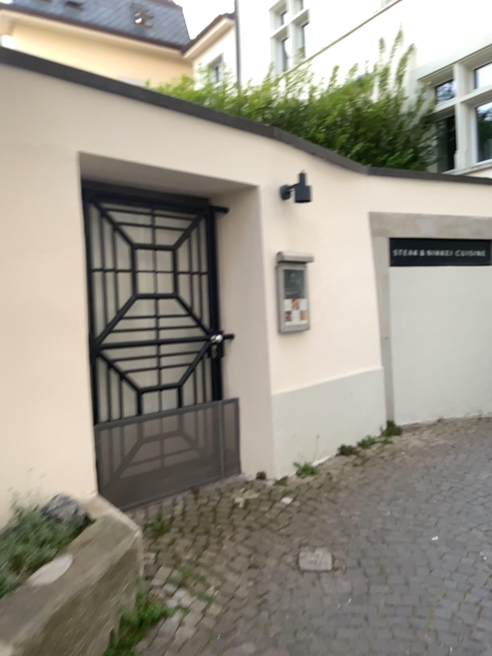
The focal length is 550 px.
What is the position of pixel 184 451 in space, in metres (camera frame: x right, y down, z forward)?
(-0.43, 0.87, 3.82)

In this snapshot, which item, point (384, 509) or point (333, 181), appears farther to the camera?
point (333, 181)

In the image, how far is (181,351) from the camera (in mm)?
3984

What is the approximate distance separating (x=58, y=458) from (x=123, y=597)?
80 centimetres

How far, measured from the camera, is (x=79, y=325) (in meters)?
2.93

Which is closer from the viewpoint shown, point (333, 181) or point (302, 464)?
point (302, 464)

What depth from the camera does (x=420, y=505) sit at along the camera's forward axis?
138 inches

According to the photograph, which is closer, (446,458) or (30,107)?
(30,107)

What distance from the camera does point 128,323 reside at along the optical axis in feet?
12.0

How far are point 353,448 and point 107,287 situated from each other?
2.45 m

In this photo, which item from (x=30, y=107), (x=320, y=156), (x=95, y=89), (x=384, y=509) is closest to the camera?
(x=30, y=107)

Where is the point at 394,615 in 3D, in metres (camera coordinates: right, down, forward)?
(0.64, 1.26, 2.40)

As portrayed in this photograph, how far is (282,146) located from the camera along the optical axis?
4184mm

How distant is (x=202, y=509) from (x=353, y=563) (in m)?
1.03

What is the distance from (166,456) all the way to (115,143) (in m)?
2.01

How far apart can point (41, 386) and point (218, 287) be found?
1797mm

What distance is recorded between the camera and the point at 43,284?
8.89ft

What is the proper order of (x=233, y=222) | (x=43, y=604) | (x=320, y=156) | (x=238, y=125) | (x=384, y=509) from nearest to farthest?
(x=43, y=604) < (x=384, y=509) < (x=238, y=125) < (x=233, y=222) < (x=320, y=156)

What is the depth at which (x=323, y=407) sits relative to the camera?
4453 mm

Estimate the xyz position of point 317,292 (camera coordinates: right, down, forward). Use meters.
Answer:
(0.58, -0.28, 4.54)

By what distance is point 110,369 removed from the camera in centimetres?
354

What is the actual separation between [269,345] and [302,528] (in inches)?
50.7

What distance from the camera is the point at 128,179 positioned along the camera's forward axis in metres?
3.45
